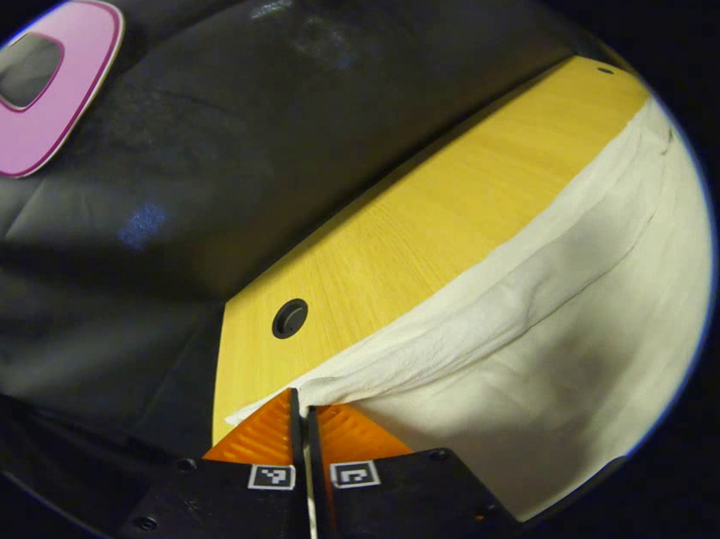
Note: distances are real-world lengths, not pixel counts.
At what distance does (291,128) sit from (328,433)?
0.30m

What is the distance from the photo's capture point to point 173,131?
195 mm

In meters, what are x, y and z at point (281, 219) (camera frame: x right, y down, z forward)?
(-0.099, -0.073, 0.337)

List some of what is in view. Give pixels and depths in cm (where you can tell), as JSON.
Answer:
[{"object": "trousers", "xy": [553, 341]}, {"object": "desk", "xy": [422, 213], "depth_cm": 28.8}]

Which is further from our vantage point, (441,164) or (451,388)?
(441,164)

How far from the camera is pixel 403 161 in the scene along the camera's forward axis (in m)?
0.35

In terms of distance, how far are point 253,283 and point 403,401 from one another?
1.038ft

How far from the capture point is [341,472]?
0.06 metres

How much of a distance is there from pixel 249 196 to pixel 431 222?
20.5cm

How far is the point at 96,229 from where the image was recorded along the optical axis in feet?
0.69

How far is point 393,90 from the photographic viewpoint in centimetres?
26.4

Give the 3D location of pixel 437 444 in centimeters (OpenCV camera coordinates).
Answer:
(4.8, 10.5, 11.7)

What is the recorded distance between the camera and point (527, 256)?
0.16m

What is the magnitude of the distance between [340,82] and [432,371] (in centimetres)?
31.1

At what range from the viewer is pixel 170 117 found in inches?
7.18

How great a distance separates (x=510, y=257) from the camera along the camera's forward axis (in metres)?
0.17

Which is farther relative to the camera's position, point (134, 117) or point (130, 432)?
point (130, 432)

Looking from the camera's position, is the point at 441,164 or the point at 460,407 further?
the point at 441,164
